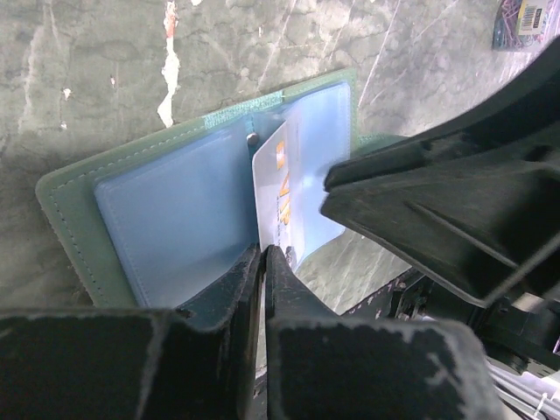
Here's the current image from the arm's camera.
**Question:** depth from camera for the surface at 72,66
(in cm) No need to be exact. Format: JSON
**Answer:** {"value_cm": 9}

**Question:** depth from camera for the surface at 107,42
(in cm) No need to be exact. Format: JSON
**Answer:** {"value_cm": 10}

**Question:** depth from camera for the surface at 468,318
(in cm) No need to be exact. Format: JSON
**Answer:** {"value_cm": 39}

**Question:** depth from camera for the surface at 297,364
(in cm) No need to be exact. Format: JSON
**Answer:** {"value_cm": 3}

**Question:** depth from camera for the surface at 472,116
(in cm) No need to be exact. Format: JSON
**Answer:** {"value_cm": 16}

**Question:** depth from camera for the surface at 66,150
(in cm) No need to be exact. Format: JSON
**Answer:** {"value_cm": 10}

